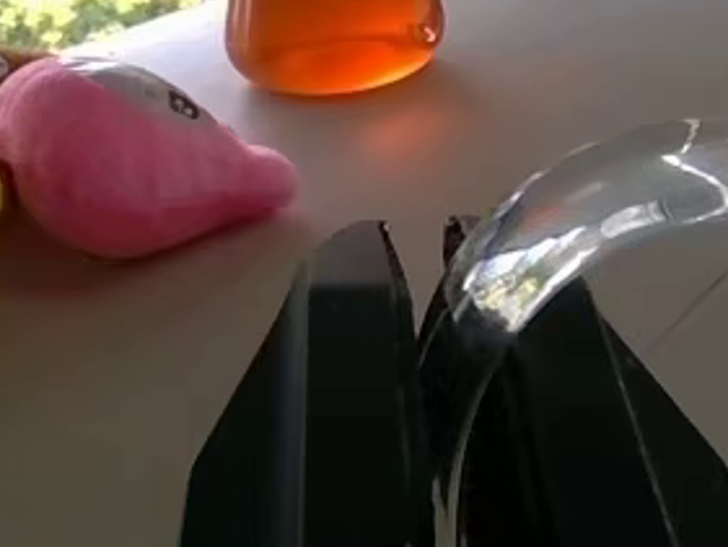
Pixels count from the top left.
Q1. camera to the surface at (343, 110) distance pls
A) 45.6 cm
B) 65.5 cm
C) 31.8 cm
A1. A) 45.6 cm

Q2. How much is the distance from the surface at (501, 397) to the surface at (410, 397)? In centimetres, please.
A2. 0.7 cm

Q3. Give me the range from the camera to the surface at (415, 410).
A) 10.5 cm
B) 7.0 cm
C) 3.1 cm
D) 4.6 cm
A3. B) 7.0 cm

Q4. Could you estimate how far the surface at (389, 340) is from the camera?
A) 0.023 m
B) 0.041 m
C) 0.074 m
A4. C) 0.074 m

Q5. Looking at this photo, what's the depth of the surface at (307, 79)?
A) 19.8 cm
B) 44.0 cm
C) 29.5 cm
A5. B) 44.0 cm

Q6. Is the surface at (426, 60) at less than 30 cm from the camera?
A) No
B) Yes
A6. A) No

